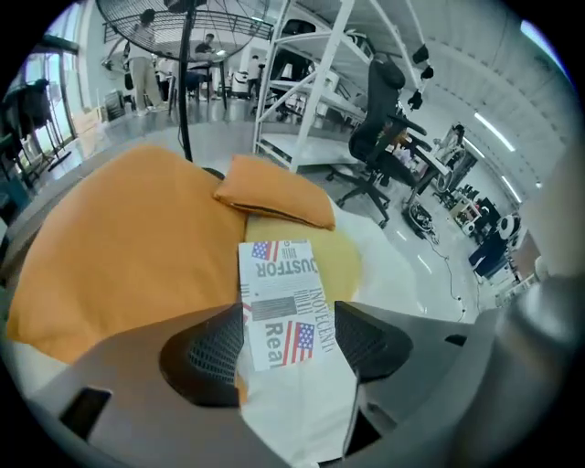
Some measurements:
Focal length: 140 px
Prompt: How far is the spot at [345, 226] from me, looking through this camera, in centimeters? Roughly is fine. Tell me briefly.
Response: The range from the camera to the spot at [345, 226] is 50 centimeters.

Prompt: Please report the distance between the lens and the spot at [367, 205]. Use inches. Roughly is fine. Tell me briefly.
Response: Relative to the camera, the spot at [367, 205] sits at a depth of 45 inches.

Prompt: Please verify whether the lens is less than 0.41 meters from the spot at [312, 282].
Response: yep

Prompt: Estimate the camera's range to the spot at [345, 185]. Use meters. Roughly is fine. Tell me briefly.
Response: The estimated depth of the spot at [345, 185] from the camera is 1.27 meters.

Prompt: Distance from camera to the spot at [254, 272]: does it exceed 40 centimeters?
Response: nope

